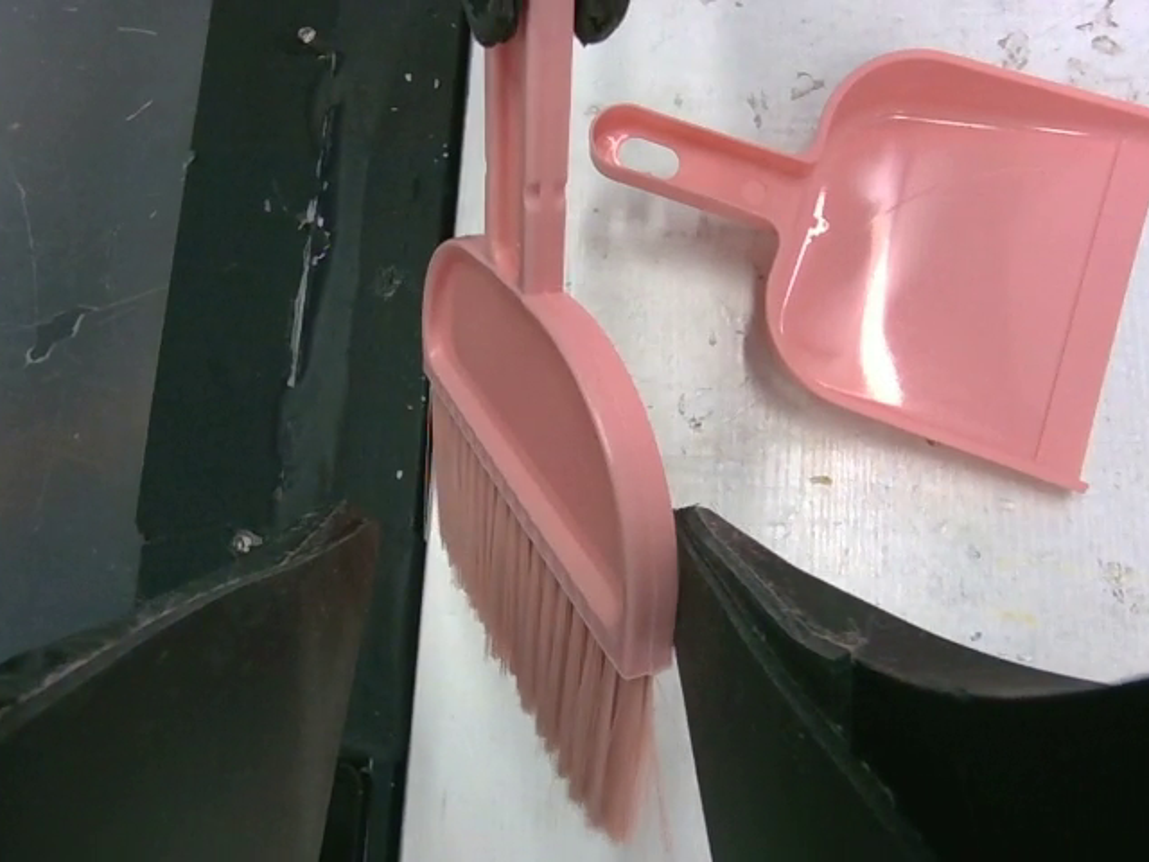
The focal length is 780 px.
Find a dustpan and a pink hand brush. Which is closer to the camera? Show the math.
Dustpan: at (954, 214), depth: about 30.0 cm
Pink hand brush: at (557, 528), depth: about 15.8 cm
Depths: 15.8 < 30.0
Closer to the camera: pink hand brush
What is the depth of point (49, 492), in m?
0.36
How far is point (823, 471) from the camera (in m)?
0.29
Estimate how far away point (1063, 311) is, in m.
0.28
